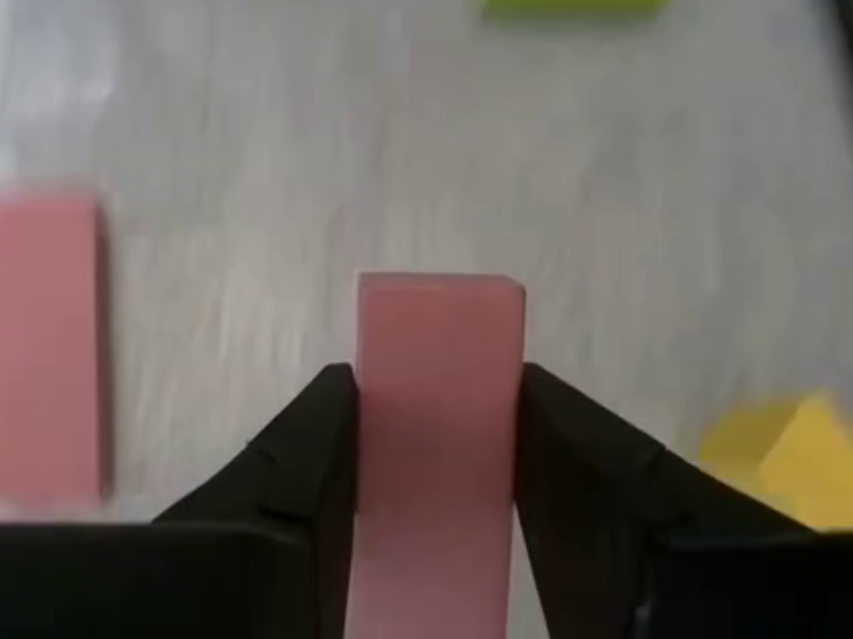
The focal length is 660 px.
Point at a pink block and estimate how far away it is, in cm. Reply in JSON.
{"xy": [43, 420], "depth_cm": 14.6}
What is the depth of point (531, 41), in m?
0.234
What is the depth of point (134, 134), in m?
0.187
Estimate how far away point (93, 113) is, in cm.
18.6
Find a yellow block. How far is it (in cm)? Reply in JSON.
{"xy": [781, 450], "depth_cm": 17.1}
